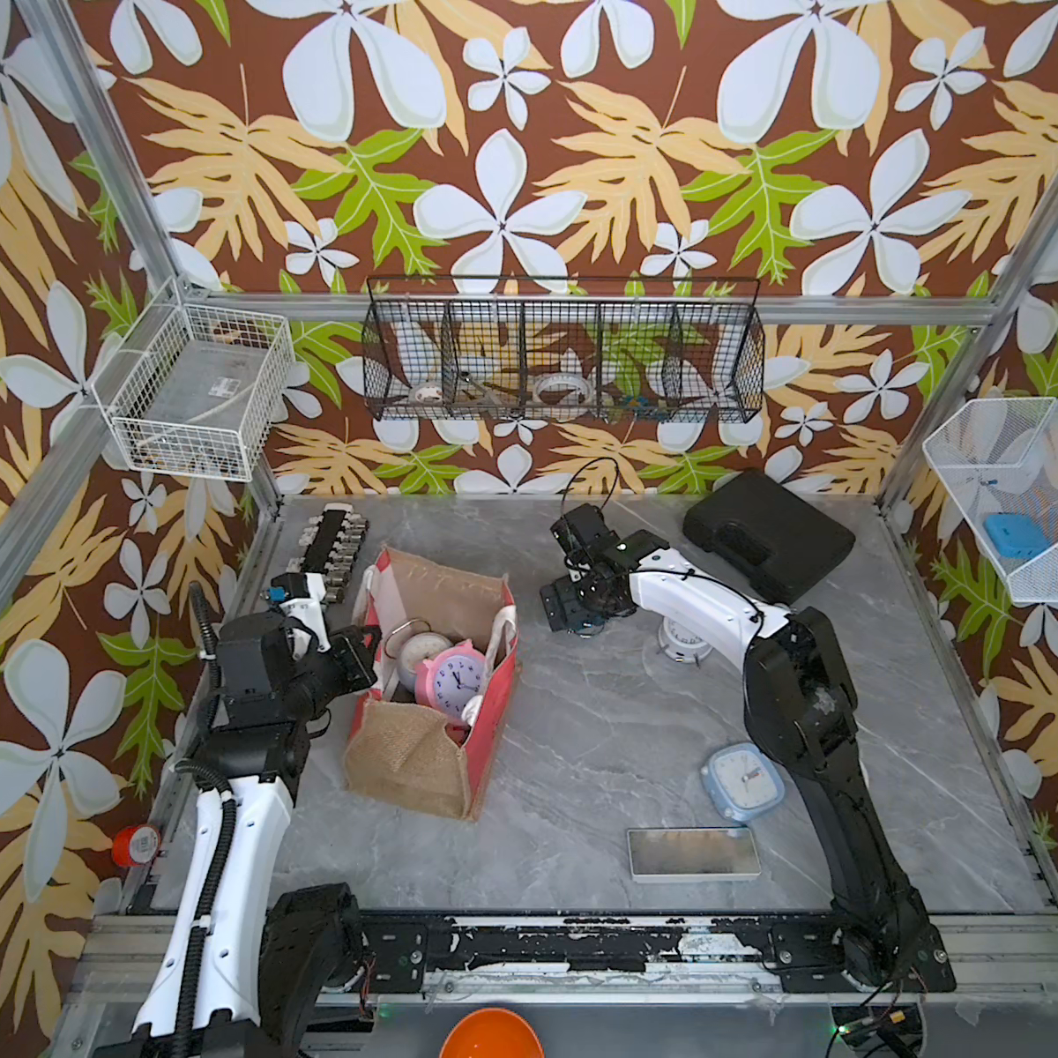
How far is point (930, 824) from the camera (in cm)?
85.8
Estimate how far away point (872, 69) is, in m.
0.732
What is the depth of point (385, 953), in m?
0.758
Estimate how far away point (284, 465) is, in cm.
121.1
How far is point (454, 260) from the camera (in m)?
0.908
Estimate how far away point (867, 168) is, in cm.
81.5
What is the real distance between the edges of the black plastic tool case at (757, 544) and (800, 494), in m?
0.137
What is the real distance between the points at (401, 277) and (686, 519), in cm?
60.4
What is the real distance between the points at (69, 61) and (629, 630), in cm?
98.6
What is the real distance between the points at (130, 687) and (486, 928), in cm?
55.3
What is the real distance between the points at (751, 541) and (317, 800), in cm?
78.4
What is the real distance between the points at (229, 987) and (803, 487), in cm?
116.6
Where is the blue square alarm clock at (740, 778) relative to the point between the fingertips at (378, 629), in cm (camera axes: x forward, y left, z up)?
6.4, -46.3, -20.5
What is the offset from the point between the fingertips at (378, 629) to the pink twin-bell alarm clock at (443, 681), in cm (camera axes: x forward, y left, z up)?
5.6, -7.1, -7.4
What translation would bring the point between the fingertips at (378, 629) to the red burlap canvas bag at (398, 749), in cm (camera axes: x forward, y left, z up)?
-3.4, -3.3, -13.8
